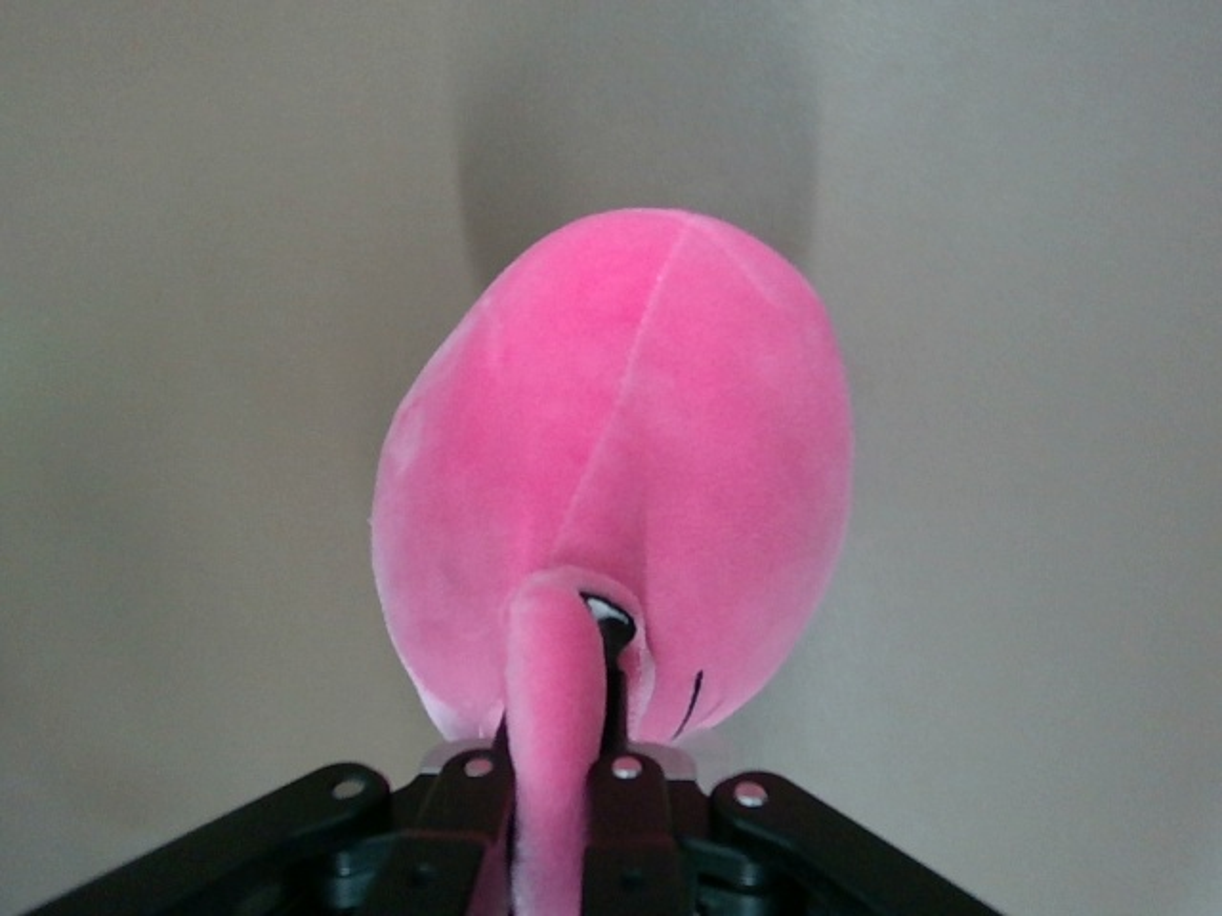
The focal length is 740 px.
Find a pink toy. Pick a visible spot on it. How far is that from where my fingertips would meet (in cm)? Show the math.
Where the fingertips would meet: pixel (569, 745), depth ≈ 16.4 cm
Pink toy: pixel (625, 434), depth ≈ 16.9 cm
Ahead = object depth - fingertip depth = 16.9 - 16.4 = 0.5 cm
Right of the fingertips ≈ 1.2 cm
Down from the fingertips ≈ -6.9 cm
Straight-line distance = √(ahead² + right² + down²) = √(0.5² + 1.2² + (-6.9)²) = 7.0 cm
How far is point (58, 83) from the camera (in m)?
0.370
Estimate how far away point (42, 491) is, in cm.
48.2
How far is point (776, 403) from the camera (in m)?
0.190
